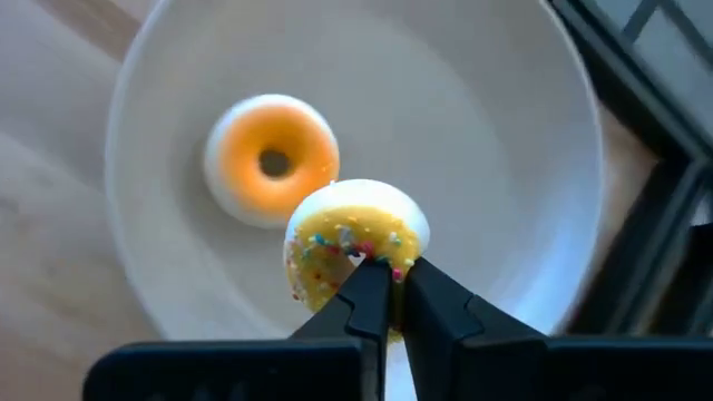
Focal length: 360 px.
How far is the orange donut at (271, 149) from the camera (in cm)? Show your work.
True span ≈ 5.0 cm
Edge pixels: (218, 202), (317, 112)
Span in the image = √((317 − 218)² + (202 − 112)²) = 134 px
Distance = focal length × true span / span in the image = 360 × 5.0 / 134 = 13.4 cm
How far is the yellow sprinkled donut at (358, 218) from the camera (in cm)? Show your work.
True span ≈ 3.6 cm
Edge pixels: (286, 238), (419, 255)
Span in the image = √((419 − 286)² + (255 − 238)²) = 134 px
Distance = focal length × true span / span in the image = 360 × 3.6 / 134 = 9.7 cm
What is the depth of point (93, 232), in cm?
13.8
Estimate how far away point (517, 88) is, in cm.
16.9
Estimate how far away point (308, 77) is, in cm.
15.5
